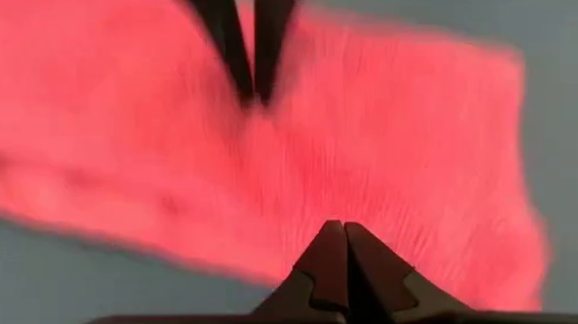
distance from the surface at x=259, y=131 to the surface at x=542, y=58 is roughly 17.4 cm
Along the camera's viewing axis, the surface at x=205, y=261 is 16.5 cm out.
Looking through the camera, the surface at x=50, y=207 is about 17.1 cm away.
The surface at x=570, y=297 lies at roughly 15.8 cm from the camera.
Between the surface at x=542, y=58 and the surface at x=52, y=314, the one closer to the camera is the surface at x=52, y=314.
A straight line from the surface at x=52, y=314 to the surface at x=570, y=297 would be 21.8 cm long.
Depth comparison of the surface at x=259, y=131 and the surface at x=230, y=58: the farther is the surface at x=259, y=131.
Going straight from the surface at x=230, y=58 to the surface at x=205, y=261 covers 8.8 cm.
